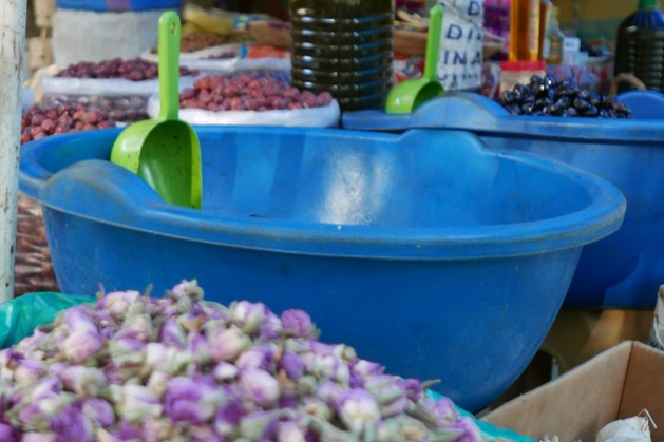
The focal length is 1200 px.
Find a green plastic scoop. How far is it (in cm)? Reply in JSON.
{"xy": [165, 133], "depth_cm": 151.5}
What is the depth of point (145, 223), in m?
1.274
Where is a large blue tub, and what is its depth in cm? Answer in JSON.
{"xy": [341, 239], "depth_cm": 122.1}
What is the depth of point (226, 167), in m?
1.748
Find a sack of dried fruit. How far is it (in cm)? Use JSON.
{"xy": [30, 209], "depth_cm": 204.5}
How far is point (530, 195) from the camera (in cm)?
157.5
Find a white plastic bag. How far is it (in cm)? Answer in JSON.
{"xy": [260, 117], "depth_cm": 199.6}
